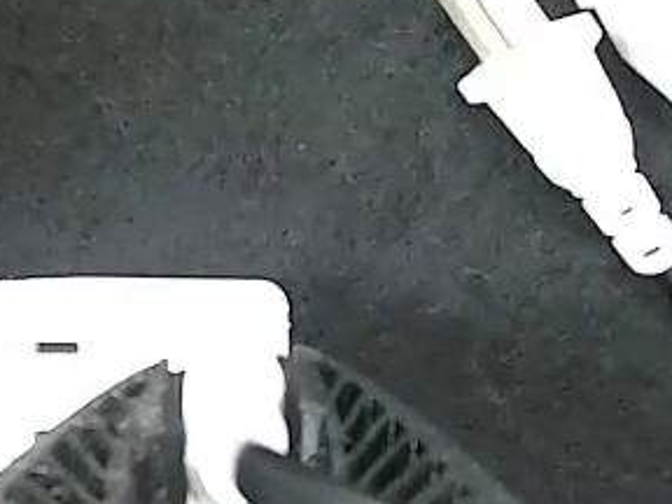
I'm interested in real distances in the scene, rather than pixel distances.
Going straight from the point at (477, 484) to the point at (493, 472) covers 0.048m.
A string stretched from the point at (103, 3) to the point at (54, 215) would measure 0.032m.
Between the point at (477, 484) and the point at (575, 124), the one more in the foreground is the point at (477, 484).
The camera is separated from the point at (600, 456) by 0.152m.
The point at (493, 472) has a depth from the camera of 0.153m.
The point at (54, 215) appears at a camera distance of 0.154m.
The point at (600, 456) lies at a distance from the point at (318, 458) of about 0.054m.
